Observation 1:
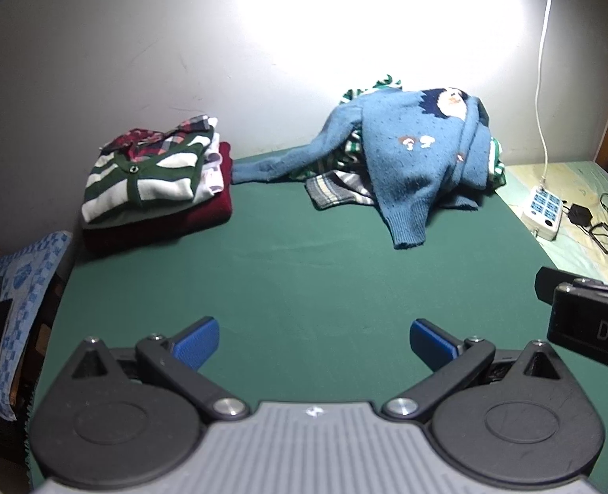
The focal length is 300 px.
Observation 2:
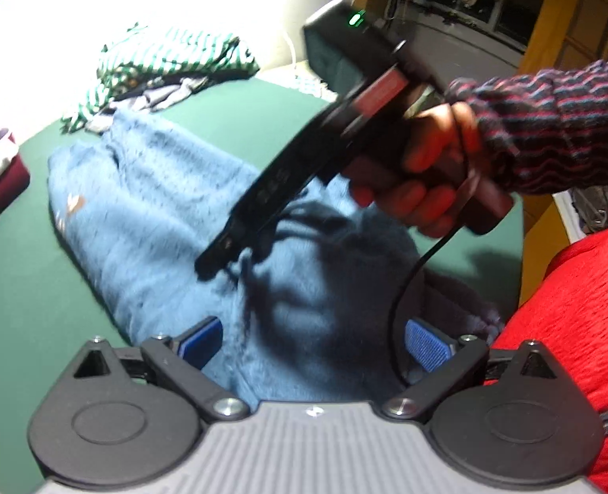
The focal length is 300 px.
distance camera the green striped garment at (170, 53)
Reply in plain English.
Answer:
The camera sees the green striped garment at (170, 53) at a depth of 39.8 centimetres.
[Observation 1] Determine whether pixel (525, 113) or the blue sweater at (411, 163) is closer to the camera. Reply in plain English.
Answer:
Of pixel (525, 113) and the blue sweater at (411, 163), the lower depth value goes to the blue sweater at (411, 163).
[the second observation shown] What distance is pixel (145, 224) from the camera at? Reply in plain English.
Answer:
The camera is separated from pixel (145, 224) by 22.1 centimetres.
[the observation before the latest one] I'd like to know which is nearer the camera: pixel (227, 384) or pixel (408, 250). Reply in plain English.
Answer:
Of the two, pixel (227, 384) and pixel (408, 250), the one nearest the camera is pixel (227, 384).
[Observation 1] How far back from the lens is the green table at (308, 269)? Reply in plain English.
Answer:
The green table at (308, 269) appears at a camera distance of 36.9 centimetres.
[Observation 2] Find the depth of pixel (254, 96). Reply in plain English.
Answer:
In camera coordinates, pixel (254, 96) has a depth of 45.2 centimetres.
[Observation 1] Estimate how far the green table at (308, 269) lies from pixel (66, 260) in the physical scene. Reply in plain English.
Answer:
The vector from pixel (66, 260) to the green table at (308, 269) has a length of 68.6 centimetres.
